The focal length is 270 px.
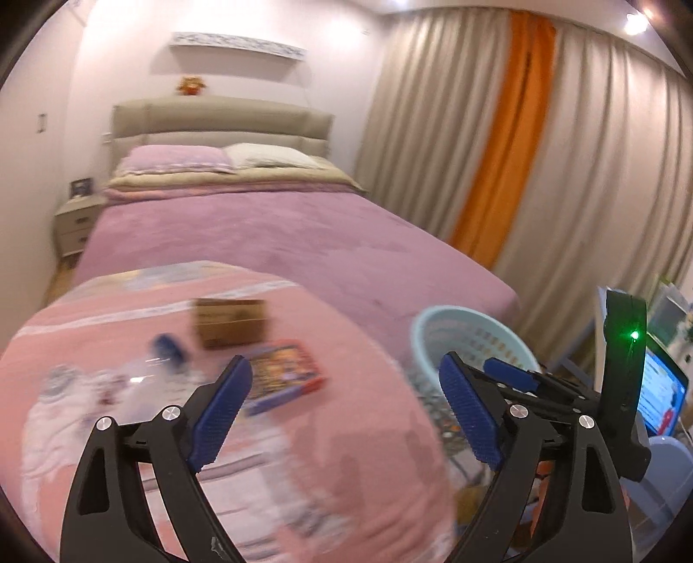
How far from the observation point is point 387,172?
2264mm

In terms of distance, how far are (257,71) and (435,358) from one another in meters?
2.367

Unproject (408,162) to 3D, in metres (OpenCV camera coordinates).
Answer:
(0.518, -1.067, 2.058)

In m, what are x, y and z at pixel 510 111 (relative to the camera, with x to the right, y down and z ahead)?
(1.106, -1.192, 1.258)

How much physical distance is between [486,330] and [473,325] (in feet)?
0.107

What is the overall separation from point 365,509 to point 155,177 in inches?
62.24

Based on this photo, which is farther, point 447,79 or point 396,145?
point 396,145

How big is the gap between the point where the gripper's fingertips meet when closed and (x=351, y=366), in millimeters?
176

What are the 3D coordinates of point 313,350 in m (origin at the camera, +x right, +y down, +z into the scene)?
(-0.040, 0.074, 0.303)

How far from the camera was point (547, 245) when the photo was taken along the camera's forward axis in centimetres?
132.2

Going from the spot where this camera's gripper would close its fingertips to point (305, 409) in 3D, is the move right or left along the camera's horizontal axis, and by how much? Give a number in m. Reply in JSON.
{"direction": "left", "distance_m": 0.041}

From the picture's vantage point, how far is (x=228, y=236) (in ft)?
2.965

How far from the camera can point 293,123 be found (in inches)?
74.52

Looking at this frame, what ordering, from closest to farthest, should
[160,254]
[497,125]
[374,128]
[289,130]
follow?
[160,254]
[497,125]
[289,130]
[374,128]

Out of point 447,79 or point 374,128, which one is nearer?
point 447,79

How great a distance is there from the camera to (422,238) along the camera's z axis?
1375mm

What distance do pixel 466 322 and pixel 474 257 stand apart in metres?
1.455

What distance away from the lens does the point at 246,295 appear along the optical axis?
346 millimetres

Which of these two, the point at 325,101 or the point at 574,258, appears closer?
the point at 574,258

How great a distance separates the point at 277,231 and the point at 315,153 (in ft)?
4.867

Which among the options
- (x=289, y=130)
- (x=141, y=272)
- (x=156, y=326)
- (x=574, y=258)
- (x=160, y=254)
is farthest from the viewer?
(x=289, y=130)

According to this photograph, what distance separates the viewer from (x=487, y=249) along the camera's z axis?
1.680m

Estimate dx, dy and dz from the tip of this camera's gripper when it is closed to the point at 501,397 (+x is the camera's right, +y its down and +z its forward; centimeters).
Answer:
(5.5, 0.4, -5.3)

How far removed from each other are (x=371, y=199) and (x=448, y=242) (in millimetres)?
953

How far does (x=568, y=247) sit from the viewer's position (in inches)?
47.35

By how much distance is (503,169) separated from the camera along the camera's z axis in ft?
4.781

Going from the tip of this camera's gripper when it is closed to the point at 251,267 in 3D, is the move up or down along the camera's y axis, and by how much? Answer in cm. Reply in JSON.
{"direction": "up", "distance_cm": 9.5}
